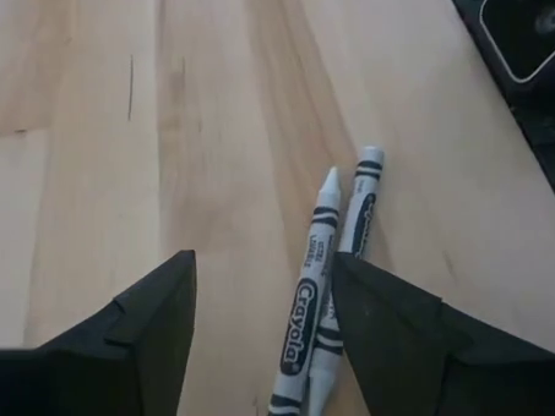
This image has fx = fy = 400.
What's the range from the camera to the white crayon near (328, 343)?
11.4 centimeters
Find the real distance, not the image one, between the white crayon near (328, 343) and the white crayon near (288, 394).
1.8 centimeters
